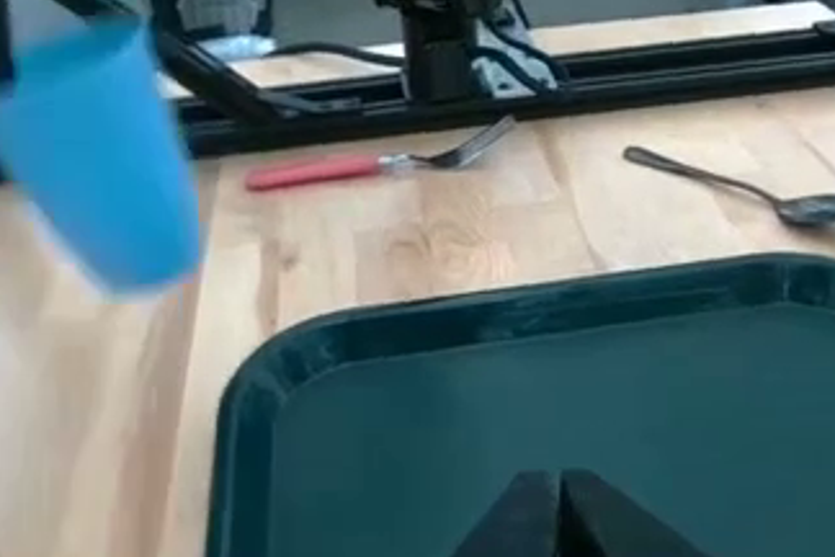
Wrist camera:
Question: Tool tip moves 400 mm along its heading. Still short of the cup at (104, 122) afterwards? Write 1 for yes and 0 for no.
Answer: 0

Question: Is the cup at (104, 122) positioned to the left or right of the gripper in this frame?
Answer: left

